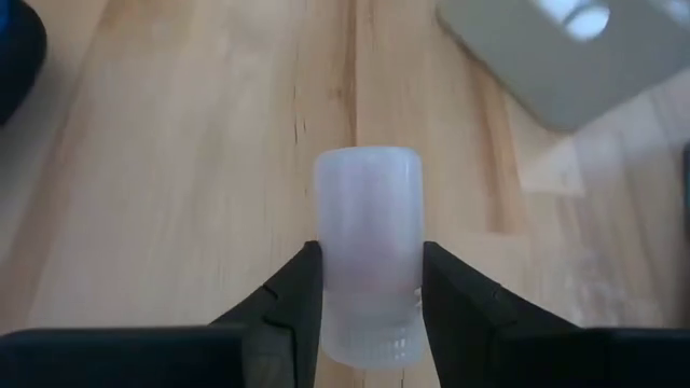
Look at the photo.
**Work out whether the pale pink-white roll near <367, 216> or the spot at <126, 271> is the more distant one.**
the spot at <126, 271>

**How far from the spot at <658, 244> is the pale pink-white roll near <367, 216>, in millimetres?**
193 mm

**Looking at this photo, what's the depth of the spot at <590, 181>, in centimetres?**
20.0 cm

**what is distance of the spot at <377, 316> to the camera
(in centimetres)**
10.0 cm

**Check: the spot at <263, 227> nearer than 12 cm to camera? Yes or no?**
no

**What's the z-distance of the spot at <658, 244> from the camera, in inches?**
7.6 in

